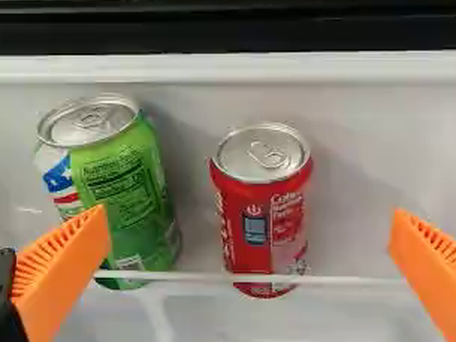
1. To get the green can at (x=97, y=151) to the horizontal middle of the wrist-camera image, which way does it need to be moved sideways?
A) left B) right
B
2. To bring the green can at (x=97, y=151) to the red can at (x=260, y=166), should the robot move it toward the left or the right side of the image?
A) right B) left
A
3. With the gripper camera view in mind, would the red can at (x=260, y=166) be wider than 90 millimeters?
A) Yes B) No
B
